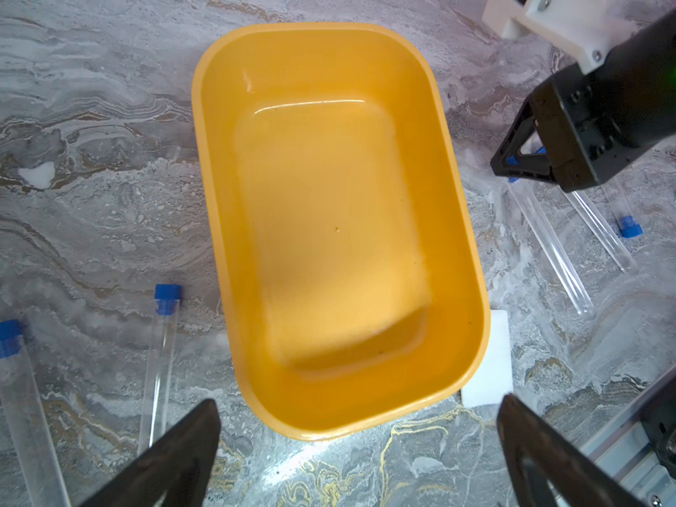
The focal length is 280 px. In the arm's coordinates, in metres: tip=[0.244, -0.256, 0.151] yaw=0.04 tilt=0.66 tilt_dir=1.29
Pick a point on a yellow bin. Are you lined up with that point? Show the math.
Yellow bin: at (350, 270)
Spot straight below the gripper: (320, 344)
Offset right in the image ~ 0.025 m
Offset up in the image ~ 0.056 m
Image right, in the arm's axes = (cos(yaw), sin(yaw)) = (cos(0.04), sin(0.04)) = (0.999, 0.040)
Image up, in the arm's axes = (-sin(yaw), cos(yaw)) = (-0.040, 0.999)
Move = offset right * image right + offset up * image up = 0.025 * (0.999, 0.040) + 0.056 * (-0.040, 0.999) = (0.023, 0.057) m
Target = tip + move = (0.244, -0.256) + (0.023, 0.057) = (0.267, -0.199) m
Length of the move = sqrt(0.023**2 + 0.057**2) = 0.061 m
Lined up (within 0.02 m)? 0.061 >= 0.02, so no
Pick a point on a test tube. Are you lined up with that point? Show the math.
Test tube: at (35, 442)
Spot straight below the gripper: (320, 344)
Offset right in the image ~ -0.182 m
Offset up in the image ~ -0.051 m
Image right, in the arm's axes = (cos(yaw), sin(yaw)) = (cos(0.04), sin(0.04)) = (0.999, 0.040)
Image up, in the arm's axes = (-sin(yaw), cos(yaw)) = (-0.040, 0.999)
Move = offset right * image right + offset up * image up = -0.182 * (0.999, 0.040) + (-0.051) * (-0.040, 0.999) = (-0.180, -0.058) m
Target = tip + move = (0.244, -0.256) + (-0.180, -0.058) = (0.064, -0.314) m
Length of the move = sqrt((-0.180)**2 + (-0.058)**2) = 0.189 m
Lined up (within 0.02 m)? 0.189 >= 0.02, so no
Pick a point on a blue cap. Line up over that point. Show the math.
Blue cap: at (167, 291)
Spot straight below the gripper: (320, 344)
Offset right in the image ~ -0.109 m
Offset up in the image ~ 0.039 m
Image right, in the arm's axes = (cos(yaw), sin(yaw)) = (cos(0.04), sin(0.04)) = (0.999, 0.040)
Image up, in the arm's axes = (-sin(yaw), cos(yaw)) = (-0.040, 0.999)
Move = offset right * image right + offset up * image up = -0.109 * (0.999, 0.040) + 0.039 * (-0.040, 0.999) = (-0.110, 0.035) m
Target = tip + move = (0.244, -0.256) + (-0.110, 0.035) = (0.134, -0.221) m
Length of the move = sqrt((-0.110)**2 + 0.035**2) = 0.115 m
Lined up before the move (within 0.02 m)? 0.115 >= 0.02, so no
